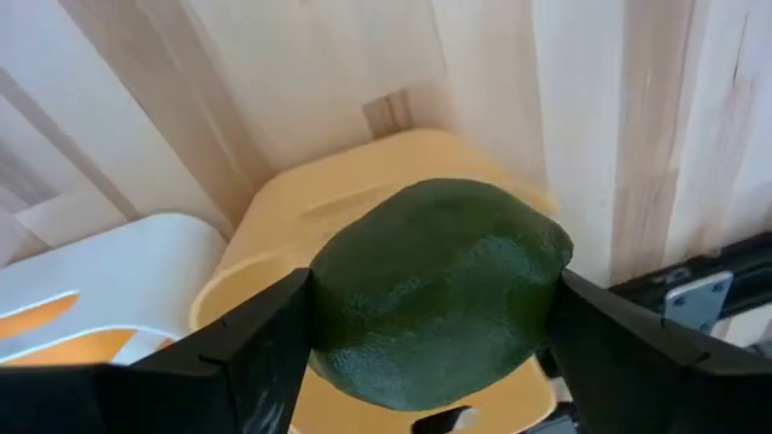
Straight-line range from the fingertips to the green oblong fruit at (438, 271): 2 cm.
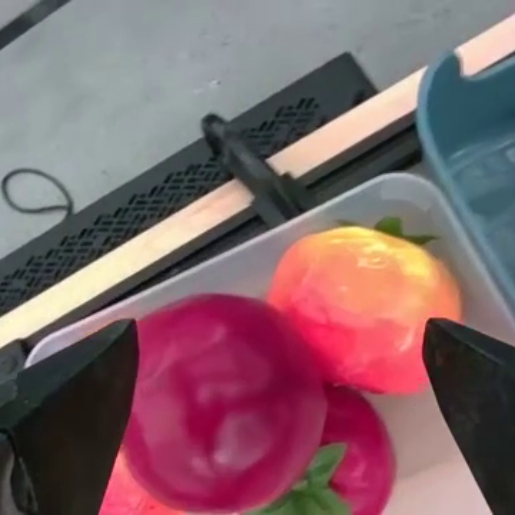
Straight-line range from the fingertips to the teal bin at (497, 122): 18 cm.
